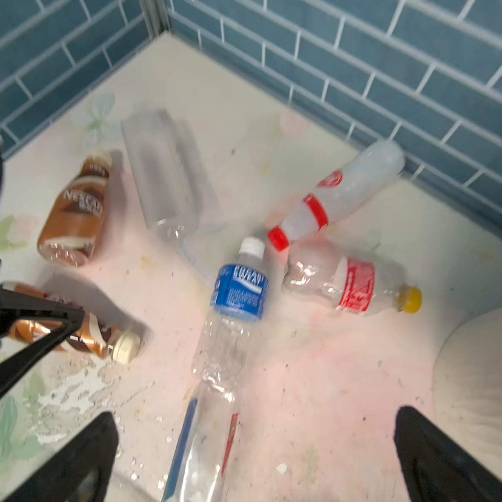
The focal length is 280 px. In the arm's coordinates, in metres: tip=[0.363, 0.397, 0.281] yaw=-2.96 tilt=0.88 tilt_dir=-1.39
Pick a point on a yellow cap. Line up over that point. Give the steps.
Yellow cap: at (409, 293)
Going straight down, the gripper lands at: (249, 400)
Error right in the picture: about 0.190 m
Error up in the picture: about 0.111 m
Picture right, in the arm's axes = (cos(yaw), sin(yaw)) = (cos(-2.96), sin(-2.96)) = (-0.984, -0.181)
Picture up, in the arm's axes = (-sin(yaw), cos(yaw)) = (0.181, -0.984)
Move = error right * picture right + error up * picture up = 0.190 * (-0.984, -0.181) + 0.111 * (0.181, -0.984) = (-0.167, -0.144) m
Target = tip + move = (0.363, 0.397) + (-0.167, -0.144) = (0.196, 0.253) m
Length of the move = sqrt((-0.167)^2 + (-0.144)^2) = 0.221 m
Lined up already (within 0.02 m)? 0.221 >= 0.02, so no
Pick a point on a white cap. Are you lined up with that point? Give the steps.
White cap: at (127, 346)
Going straight down, the gripper lands at: (249, 400)
Error right in the picture: about -0.144 m
Error up in the picture: about 0.053 m
Picture right, in the arm's axes = (cos(yaw), sin(yaw)) = (cos(-2.96), sin(-2.96)) = (-0.984, -0.181)
Picture up, in the arm's axes = (-sin(yaw), cos(yaw)) = (0.181, -0.984)
Move = error right * picture right + error up * picture up = -0.144 * (-0.984, -0.181) + 0.053 * (0.181, -0.984) = (0.151, -0.026) m
Target = tip + move = (0.363, 0.397) + (0.151, -0.026) = (0.514, 0.371) m
Length of the move = sqrt(0.151^2 + (-0.026)^2) = 0.153 m
Lined up (within 0.02 m)? 0.153 >= 0.02, so no
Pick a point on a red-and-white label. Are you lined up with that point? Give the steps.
Red-and-white label: at (359, 288)
Going straight down, the gripper lands at: (249, 400)
Error right in the picture: about 0.124 m
Error up in the picture: about 0.112 m
Picture right, in the arm's axes = (cos(yaw), sin(yaw)) = (cos(-2.96), sin(-2.96)) = (-0.984, -0.181)
Picture up, in the arm's axes = (-sin(yaw), cos(yaw)) = (0.181, -0.984)
Move = error right * picture right + error up * picture up = 0.124 * (-0.984, -0.181) + 0.112 * (0.181, -0.984) = (-0.102, -0.133) m
Target = tip + move = (0.363, 0.397) + (-0.102, -0.133) = (0.261, 0.264) m
Length of the move = sqrt((-0.102)^2 + (-0.133)^2) = 0.168 m
Lined up (within 0.02 m)? 0.168 >= 0.02, so no
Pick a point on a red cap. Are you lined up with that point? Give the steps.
Red cap: at (277, 237)
Going straight down, the gripper lands at: (249, 400)
Error right in the picture: about 0.035 m
Error up in the picture: about 0.187 m
Picture right, in the arm's axes = (cos(yaw), sin(yaw)) = (cos(-2.96), sin(-2.96)) = (-0.984, -0.181)
Picture up, in the arm's axes = (-sin(yaw), cos(yaw)) = (0.181, -0.984)
Move = error right * picture right + error up * picture up = 0.035 * (-0.984, -0.181) + 0.187 * (0.181, -0.984) = (-0.001, -0.190) m
Target = tip + move = (0.363, 0.397) + (-0.001, -0.190) = (0.362, 0.207) m
Length of the move = sqrt((-0.001)^2 + (-0.190)^2) = 0.190 m
Lined up (within 0.02 m)? 0.190 >= 0.02, so no
